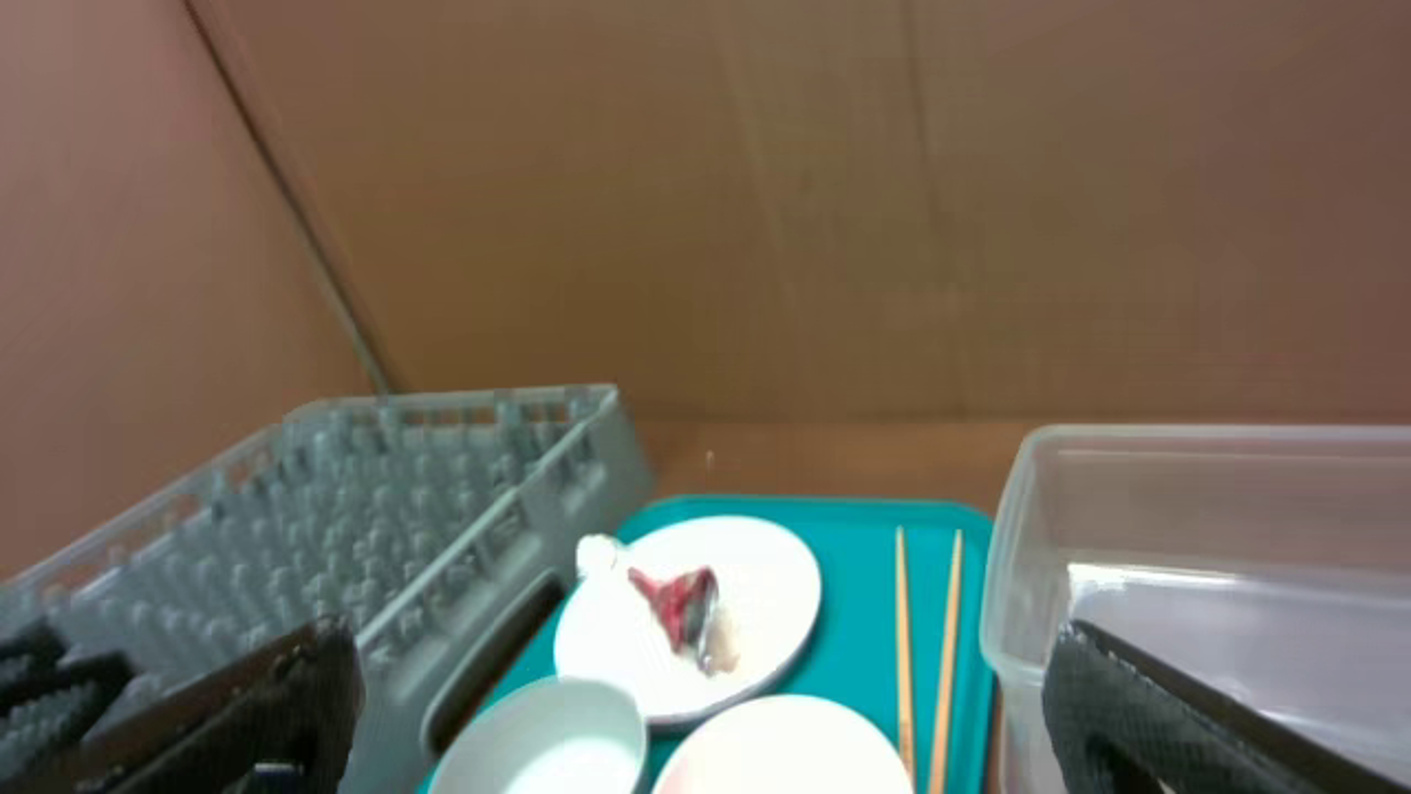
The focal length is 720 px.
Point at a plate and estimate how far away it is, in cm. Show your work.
Location: (790, 742)
Edge pixels: (682, 744), (889, 744)
Size in the image = 889 − 682 = 207 px
Actual size ≈ 9.9 cm
Depth = focal length × actual size / size in the image = 720 × 9.9 / 207 = 34.4 cm
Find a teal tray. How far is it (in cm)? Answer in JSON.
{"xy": [845, 669], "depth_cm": 42.3}
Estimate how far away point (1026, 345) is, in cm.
58.3
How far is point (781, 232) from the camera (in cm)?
63.2
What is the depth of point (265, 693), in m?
0.075
